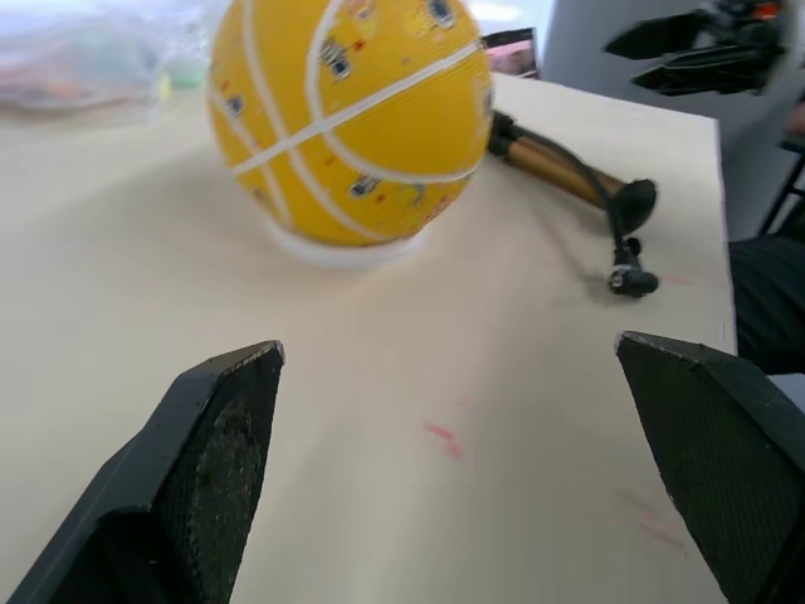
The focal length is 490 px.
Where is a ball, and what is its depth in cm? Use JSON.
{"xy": [354, 120], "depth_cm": 23.9}
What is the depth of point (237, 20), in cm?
25.1
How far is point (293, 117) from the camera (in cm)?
24.0
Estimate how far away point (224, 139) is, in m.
0.28
